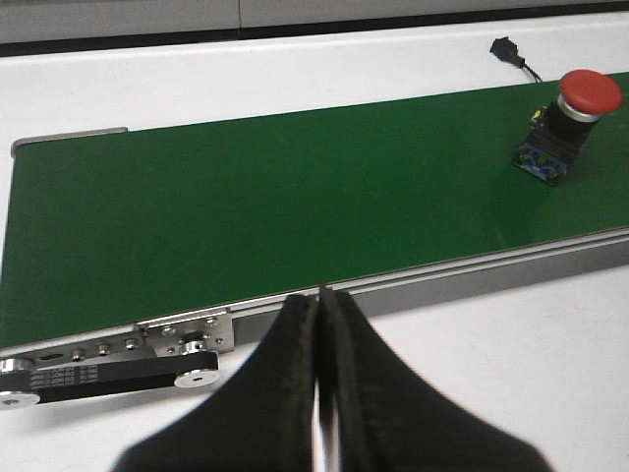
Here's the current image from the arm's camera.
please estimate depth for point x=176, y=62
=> 0.504 metres
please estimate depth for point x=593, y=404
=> 0.337 metres
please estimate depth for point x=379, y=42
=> 0.551 metres
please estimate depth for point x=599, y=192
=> 0.352 metres
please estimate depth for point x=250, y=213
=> 0.324 metres
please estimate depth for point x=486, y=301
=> 0.377 metres
